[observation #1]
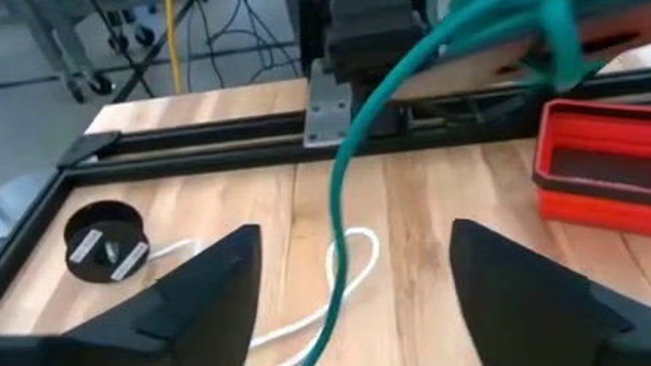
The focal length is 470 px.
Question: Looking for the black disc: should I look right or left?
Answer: left

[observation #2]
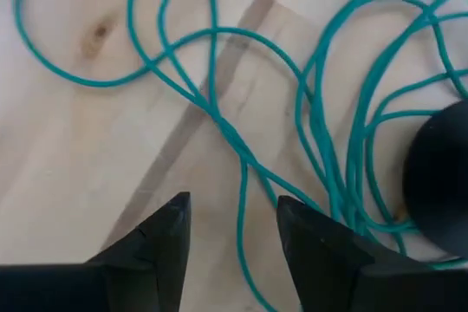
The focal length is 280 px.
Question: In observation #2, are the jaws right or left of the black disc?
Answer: left

